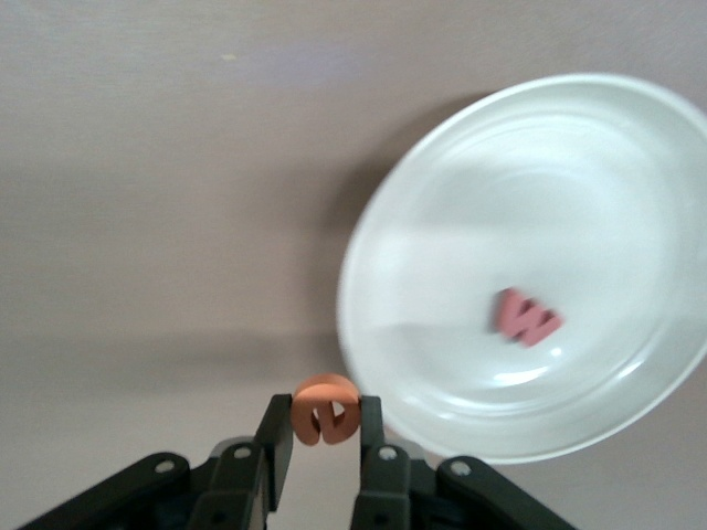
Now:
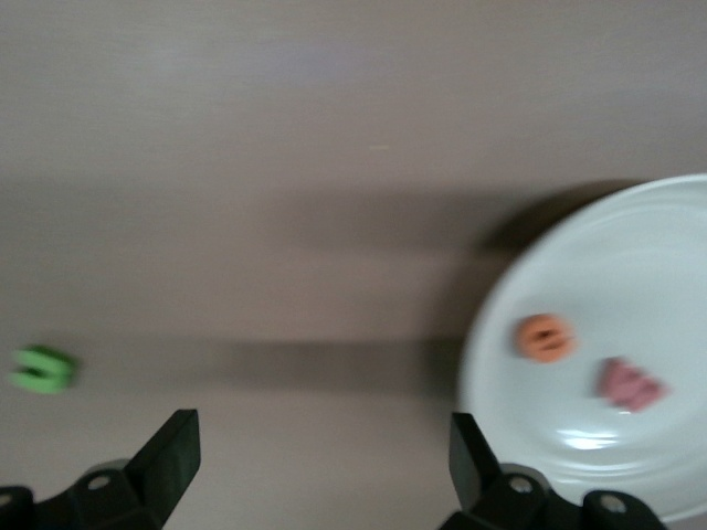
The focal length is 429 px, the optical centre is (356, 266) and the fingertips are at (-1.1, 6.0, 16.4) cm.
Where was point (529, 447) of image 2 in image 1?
[434, 390]
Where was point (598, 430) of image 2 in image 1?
[500, 367]
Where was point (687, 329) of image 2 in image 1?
[580, 254]
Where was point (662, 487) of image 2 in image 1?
[566, 421]
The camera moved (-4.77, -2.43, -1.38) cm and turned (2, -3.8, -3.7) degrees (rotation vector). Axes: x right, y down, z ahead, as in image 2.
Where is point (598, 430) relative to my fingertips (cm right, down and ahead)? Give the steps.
In image 1: (500, 367)
Lens distortion: small
Corrected for the turn = (500, 367) rotated by (-2, 3.8, 3.7) degrees = (526, 396)
Parallax in x = 526 − 598 = -72 px
Pixels from centre = 526 − 356 = 170 px
Depth = (focal length × move right − pixels from centre × move ahead) / parallax = (429 × (-4.77) − 170 × (-1.38)) / (-72) = (-2046.33 − (-234.6)) / (-72) = -1811.73 / (-72) = 25.2 cm
Right of the camera ≈ 14.3 cm
Down from the camera ≈ 9.8 cm
Offset = (right, down, depth) − fingertips = (14.3, 9.8, 25.2) − (-1.1, 6.0, 16.4) = (15.4, 3.8, 8.8) cm
If I closed now, would that point be between the fingertips? no
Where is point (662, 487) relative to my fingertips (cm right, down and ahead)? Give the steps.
In image 1: (566, 421)
Lens distortion: small
Corrected for the turn = (566, 421) rotated by (-2, 3.8, 3.7) degrees = (594, 459)
Parallax in x = 594 − 662 = -68 px
Pixels from centre = 594 − 356 = 238 px
Depth = (focal length × move right − pixels from centre × move ahead) / parallax = (429 × (-4.77) − 238 × (-1.38)) / (-68) = (-2046.33 − (-328.44)) / (-68) = -1717.89 / (-68) = 25.3 cm
Right of the camera ≈ 18.3 cm
Down from the camera ≈ 13.2 cm
Offset = (right, down, depth) − fingertips = (18.3, 13.2, 25.3) − (-1.1, 6.0, 16.4) = (19.4, 7.2, 8.9) cm
If I closed now, would that point be between the fingertips? no
